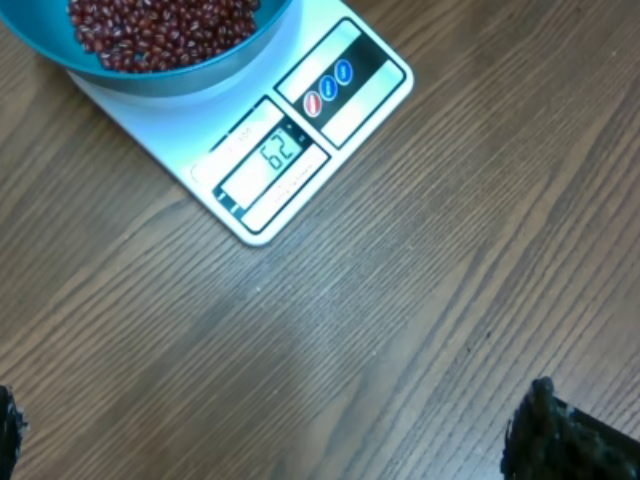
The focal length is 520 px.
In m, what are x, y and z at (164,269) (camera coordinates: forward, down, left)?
(0.313, 0.018, 0.096)

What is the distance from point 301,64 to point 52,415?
0.258 metres

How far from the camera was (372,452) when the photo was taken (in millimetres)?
312

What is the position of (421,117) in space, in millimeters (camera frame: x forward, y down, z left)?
(346, -80, -65)

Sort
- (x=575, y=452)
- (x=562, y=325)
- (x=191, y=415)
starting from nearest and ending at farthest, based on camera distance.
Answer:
(x=575, y=452) < (x=191, y=415) < (x=562, y=325)

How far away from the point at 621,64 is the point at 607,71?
1.2 cm

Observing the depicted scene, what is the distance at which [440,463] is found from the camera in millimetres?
316

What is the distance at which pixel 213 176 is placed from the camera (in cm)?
30.5

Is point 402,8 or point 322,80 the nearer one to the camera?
point 322,80

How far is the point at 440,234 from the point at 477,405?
106 mm

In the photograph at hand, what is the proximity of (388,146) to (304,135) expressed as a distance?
58mm

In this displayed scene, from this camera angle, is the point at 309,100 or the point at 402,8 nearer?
the point at 309,100

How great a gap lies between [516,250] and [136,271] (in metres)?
0.238

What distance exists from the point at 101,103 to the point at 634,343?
0.360m

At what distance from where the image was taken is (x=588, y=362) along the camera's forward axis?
0.335 metres

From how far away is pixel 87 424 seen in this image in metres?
0.295

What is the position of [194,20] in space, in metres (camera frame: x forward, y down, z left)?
(0.286, -0.124, 0.071)

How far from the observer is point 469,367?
1.071 ft

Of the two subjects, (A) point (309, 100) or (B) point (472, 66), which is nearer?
(A) point (309, 100)

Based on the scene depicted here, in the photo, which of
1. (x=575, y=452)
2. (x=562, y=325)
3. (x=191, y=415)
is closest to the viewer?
(x=575, y=452)

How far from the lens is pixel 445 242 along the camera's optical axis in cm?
33.6

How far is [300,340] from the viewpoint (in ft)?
1.039

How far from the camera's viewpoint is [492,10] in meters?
0.363
